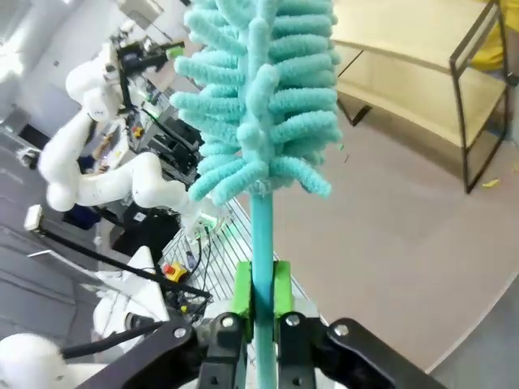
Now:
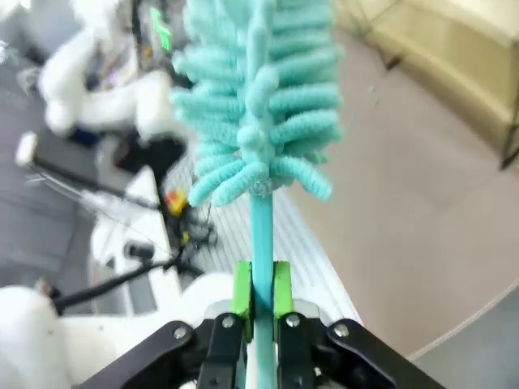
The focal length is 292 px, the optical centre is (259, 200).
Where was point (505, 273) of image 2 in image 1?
[490, 286]
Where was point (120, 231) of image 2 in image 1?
[120, 307]
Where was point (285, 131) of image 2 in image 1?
moved
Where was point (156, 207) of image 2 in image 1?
[154, 277]
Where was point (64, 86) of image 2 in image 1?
[62, 165]
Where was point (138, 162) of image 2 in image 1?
[133, 245]
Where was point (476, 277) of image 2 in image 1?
[462, 297]
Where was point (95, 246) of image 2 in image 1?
[97, 321]
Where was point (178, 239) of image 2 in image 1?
[176, 310]
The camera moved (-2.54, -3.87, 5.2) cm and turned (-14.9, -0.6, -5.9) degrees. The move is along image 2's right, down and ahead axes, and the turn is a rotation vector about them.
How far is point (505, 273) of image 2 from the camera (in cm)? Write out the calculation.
In image 1: (490, 286)
Lens distortion: too large to triangulate
Depth by eye ≈ 39.0 cm
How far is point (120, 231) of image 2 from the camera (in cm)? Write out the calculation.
In image 1: (120, 307)
Lens distortion: too large to triangulate
Depth by eye ≈ 125.6 cm
